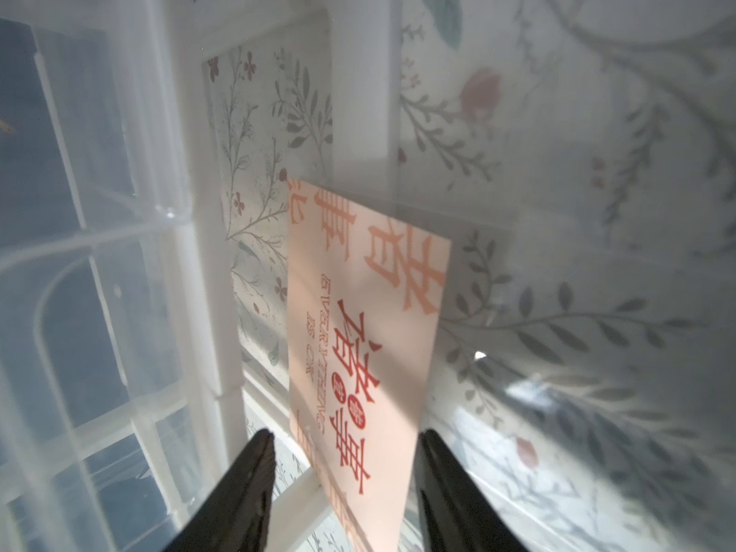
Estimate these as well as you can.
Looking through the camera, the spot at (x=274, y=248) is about 18 cm away.
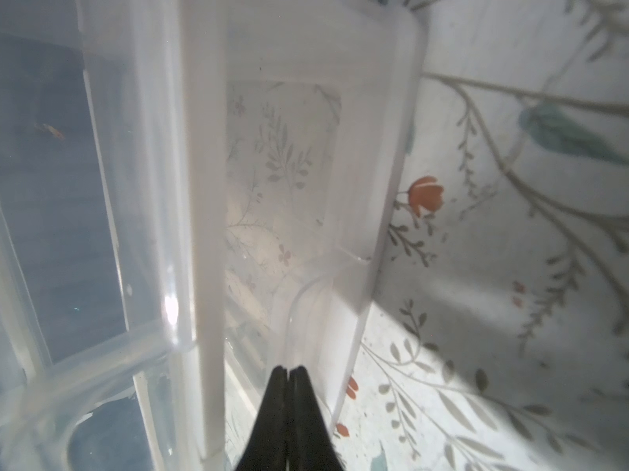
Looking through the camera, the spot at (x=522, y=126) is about 7 cm away.
